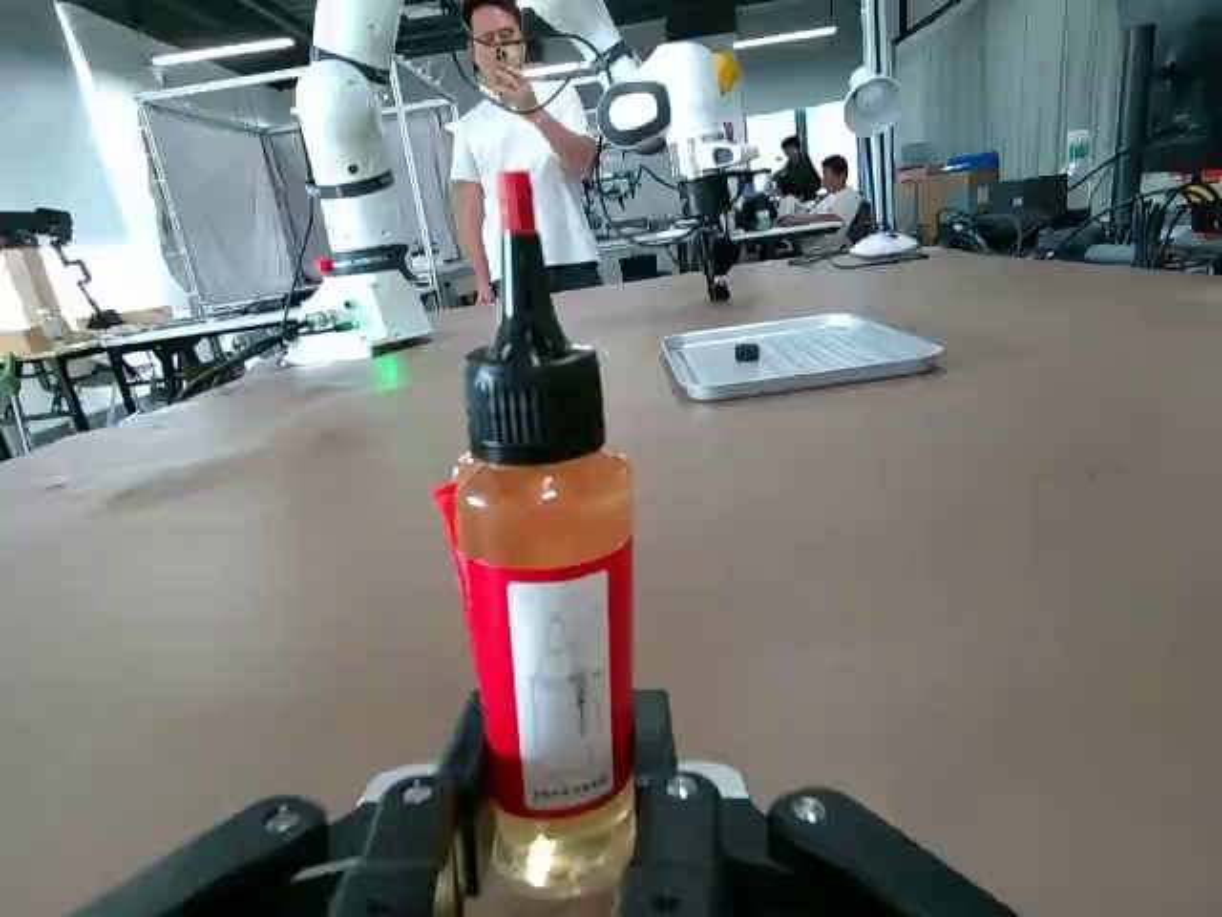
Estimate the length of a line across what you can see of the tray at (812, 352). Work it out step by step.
Real size ≈ 20.3 cm
Edge pixels: (671, 370), (919, 338)
Apparent size = sqrt((919 - 671)^2 + (370 - 338)^2) = 250 px
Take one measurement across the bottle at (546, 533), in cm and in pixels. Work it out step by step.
Real size ≈ 2.9 cm
Edge pixels: (453, 535), (631, 533)
Apparent size = sqrt((631 - 453)^2 + (535 - 533)^2) = 178 px
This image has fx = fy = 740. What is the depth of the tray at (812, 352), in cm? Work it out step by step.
Depth = focal length * real size / apparent size = 740 * 20.3 / 250 = 60.1 cm
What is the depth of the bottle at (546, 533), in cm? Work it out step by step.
Depth = focal length * real size / apparent size = 740 * 2.9 / 178 = 12.1 cm
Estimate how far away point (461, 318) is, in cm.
149.2
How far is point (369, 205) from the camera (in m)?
1.064
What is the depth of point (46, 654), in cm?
29.5
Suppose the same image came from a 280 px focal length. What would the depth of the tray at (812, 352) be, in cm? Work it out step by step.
Depth = focal length * real size / apparent size = 280 * 20.3 / 250 = 22.7 cm
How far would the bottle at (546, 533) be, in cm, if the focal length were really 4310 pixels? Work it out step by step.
Depth = focal length * real size / apparent size = 4310 * 2.9 / 178 = 70.2 cm
